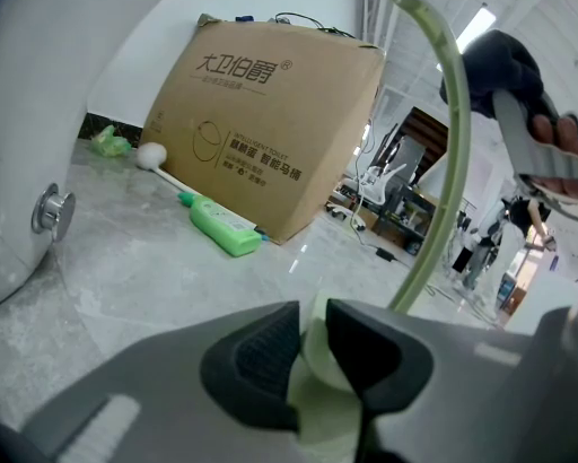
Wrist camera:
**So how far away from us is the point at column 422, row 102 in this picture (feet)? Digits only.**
7.3

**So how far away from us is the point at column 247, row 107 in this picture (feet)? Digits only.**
1.4

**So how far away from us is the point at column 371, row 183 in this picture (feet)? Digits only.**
5.9

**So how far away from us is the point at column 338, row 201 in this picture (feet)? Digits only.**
7.9

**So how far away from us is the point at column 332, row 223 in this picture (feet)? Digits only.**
4.5

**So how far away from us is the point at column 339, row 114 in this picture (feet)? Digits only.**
1.2

